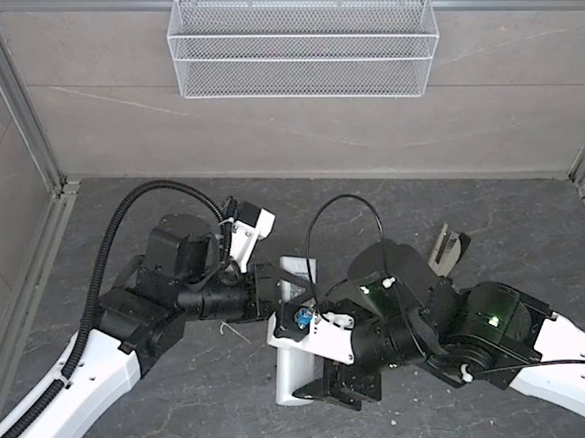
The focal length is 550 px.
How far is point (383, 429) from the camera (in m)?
0.88
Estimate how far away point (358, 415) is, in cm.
89.4
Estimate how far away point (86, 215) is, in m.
1.17
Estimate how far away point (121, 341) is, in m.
0.52
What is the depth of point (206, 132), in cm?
117.4
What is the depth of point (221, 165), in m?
1.25
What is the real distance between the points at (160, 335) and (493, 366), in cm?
30.9
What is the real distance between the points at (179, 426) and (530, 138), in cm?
92.2
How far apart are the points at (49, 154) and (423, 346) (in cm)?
98.7
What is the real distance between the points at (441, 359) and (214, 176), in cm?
83.6
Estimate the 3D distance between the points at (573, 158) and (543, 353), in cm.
93.4
